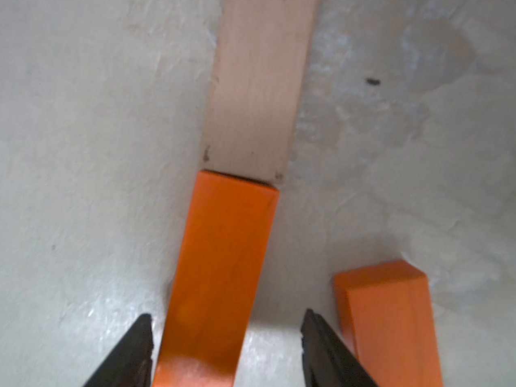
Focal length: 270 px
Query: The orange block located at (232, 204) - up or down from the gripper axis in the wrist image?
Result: Up.
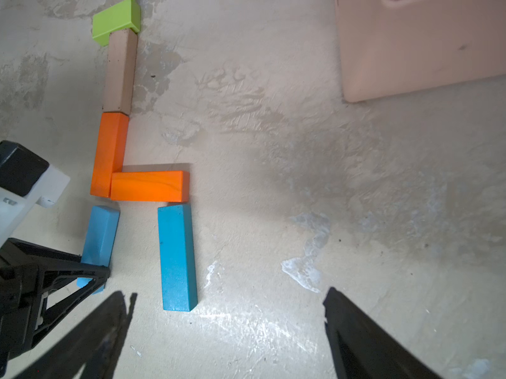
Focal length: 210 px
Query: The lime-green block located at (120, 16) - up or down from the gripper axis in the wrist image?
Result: Up.
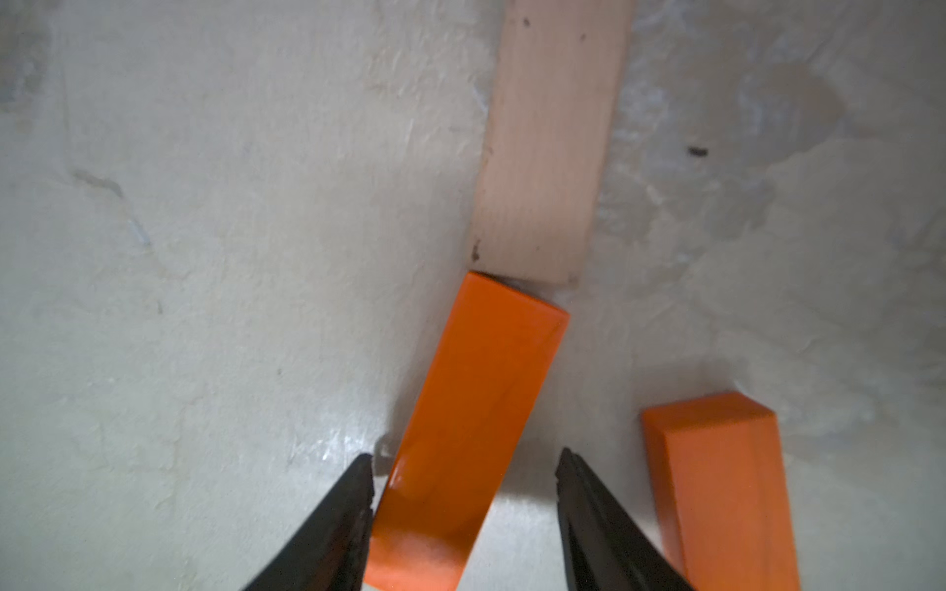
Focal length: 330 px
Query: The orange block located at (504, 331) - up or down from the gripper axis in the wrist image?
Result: Up.
